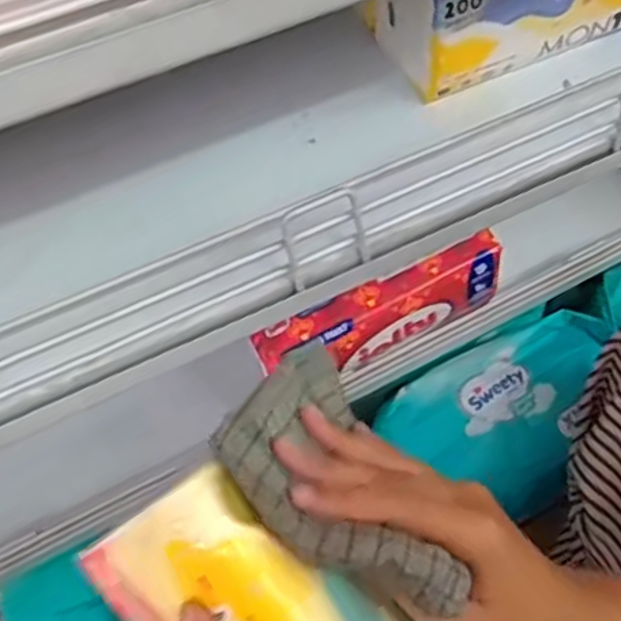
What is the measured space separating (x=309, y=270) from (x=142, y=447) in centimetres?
28.2

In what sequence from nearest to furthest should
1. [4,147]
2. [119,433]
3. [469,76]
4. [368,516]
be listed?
1. [368,516]
2. [469,76]
3. [4,147]
4. [119,433]

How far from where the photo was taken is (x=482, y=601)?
350 millimetres

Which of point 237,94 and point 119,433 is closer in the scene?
point 237,94

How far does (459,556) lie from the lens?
34.6 cm

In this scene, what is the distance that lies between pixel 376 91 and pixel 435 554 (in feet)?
1.078

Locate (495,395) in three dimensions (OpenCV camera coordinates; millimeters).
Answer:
(153, 70, 649)

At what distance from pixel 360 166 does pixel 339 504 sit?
300 millimetres

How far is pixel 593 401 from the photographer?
58.1 centimetres

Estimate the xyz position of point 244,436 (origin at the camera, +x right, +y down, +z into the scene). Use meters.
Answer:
(-0.028, 0.055, 0.361)

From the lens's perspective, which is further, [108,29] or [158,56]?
[158,56]

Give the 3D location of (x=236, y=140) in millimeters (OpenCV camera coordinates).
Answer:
(-52, -124, 587)

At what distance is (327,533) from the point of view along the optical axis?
1.108 ft

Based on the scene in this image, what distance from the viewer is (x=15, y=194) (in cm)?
56.2

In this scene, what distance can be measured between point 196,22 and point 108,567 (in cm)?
35.5

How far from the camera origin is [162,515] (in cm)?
34.5

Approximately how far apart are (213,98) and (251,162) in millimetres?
53

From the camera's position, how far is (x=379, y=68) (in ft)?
1.756

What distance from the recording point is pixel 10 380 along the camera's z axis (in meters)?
0.417

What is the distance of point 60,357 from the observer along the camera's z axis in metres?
0.425

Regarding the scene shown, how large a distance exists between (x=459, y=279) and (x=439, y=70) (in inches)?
6.17

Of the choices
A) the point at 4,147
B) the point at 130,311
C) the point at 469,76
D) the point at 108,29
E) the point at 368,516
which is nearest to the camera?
the point at 108,29

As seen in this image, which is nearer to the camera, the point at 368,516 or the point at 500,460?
the point at 368,516
